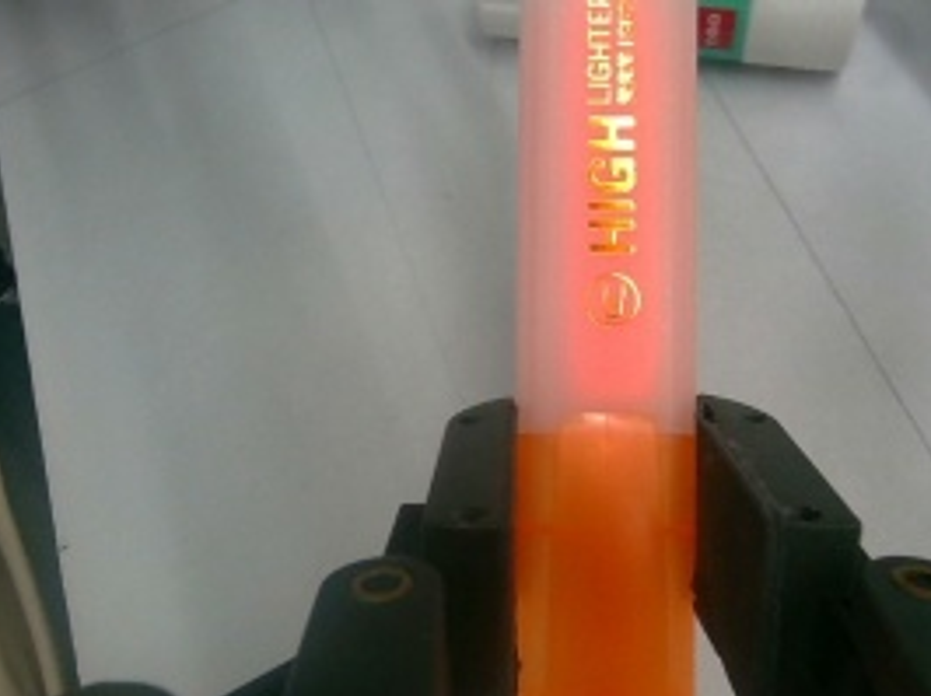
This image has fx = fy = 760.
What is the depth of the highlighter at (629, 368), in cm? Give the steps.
Physical size ≈ 1.9 cm
Edge pixels: (520, 367), (692, 369)
Apparent size = sqrt((692 - 520)^2 + (369 - 367)^2) = 172 px
Depth = focal length * physical size / apparent size = 760 * 1.9 / 172 = 8.4 cm
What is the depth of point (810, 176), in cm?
18.9
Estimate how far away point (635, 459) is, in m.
0.083
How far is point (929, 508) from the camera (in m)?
0.162
